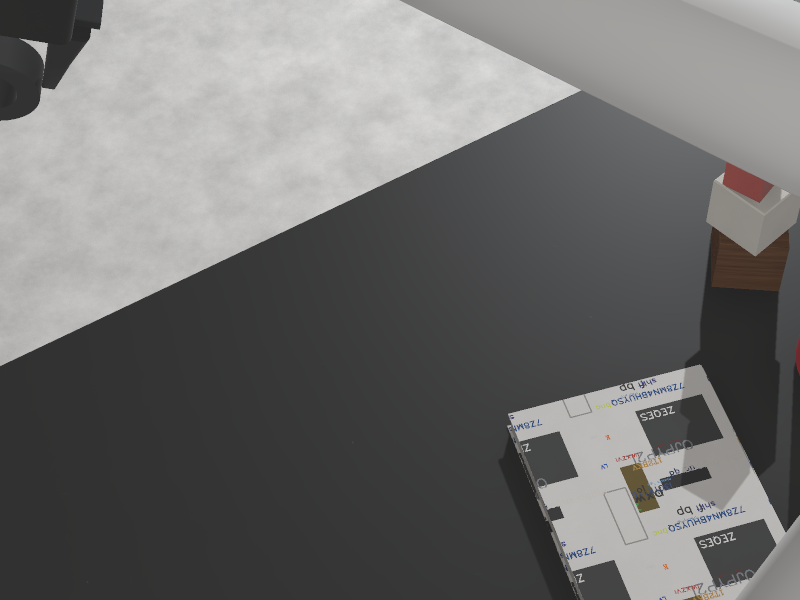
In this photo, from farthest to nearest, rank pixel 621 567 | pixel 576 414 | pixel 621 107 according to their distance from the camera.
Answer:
1. pixel 576 414
2. pixel 621 567
3. pixel 621 107

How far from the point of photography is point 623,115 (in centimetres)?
121.8

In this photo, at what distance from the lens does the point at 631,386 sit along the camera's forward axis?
3.463 feet

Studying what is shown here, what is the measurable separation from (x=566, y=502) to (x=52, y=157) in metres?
1.38

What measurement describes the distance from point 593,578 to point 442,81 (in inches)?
55.40

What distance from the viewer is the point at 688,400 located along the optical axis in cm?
104.8

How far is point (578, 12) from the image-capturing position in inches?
16.94

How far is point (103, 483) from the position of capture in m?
1.03

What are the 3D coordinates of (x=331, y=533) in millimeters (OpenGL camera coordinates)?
(-40, -137, -1011)

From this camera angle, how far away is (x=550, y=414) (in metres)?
1.04

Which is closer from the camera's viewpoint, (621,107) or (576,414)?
(621,107)

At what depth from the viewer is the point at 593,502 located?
1.00 m

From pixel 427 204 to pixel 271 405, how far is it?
0.19 m

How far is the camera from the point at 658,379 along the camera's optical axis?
3.472ft

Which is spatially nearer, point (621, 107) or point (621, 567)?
point (621, 107)

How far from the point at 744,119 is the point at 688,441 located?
0.66 metres

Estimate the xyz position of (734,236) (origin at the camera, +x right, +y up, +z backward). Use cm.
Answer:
(21.0, 4.0, -108.3)

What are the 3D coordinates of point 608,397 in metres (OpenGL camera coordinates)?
(0.127, -0.059, -1.051)

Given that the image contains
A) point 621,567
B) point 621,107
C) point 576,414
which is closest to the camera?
point 621,107

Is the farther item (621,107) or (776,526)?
(776,526)

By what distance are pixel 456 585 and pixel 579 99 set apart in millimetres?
401

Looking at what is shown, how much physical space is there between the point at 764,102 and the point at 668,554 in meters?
0.63

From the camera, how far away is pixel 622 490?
100.9 centimetres
